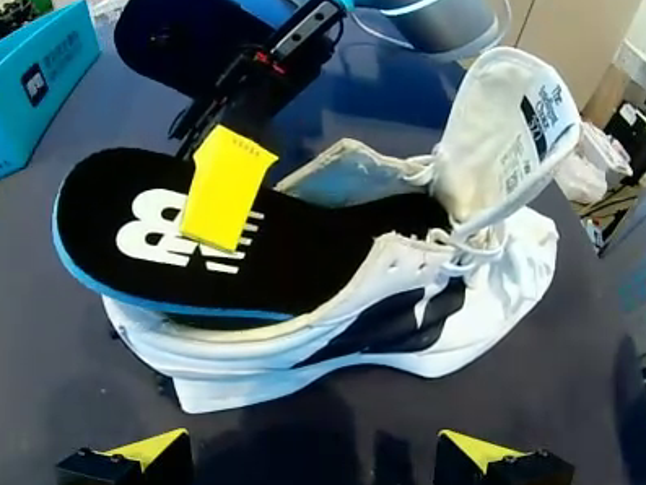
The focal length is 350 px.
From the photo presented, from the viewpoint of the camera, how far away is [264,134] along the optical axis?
12.6cm

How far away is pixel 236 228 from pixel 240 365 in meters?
0.060

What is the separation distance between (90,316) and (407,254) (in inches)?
8.79

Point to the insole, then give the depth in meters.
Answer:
(288, 256), 0.131 meters

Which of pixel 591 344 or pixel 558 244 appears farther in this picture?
pixel 558 244

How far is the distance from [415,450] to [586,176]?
1.985 metres

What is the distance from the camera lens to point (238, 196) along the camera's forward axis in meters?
0.116

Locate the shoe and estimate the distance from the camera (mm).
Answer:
(352,316), 133 mm

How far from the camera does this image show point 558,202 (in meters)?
0.323

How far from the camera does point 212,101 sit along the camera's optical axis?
0.539 ft

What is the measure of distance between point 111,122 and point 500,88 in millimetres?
411

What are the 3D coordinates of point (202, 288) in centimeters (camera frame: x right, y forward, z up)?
(-3.9, 10.5, -1.4)

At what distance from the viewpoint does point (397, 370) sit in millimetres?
204

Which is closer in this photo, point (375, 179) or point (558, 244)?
point (375, 179)

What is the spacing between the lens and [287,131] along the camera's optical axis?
0.338 meters

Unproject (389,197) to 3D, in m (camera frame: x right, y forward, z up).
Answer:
(0.033, 0.171, 0.023)

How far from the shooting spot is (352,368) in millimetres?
203

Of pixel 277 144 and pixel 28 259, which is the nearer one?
pixel 277 144

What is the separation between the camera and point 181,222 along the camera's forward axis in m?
0.109
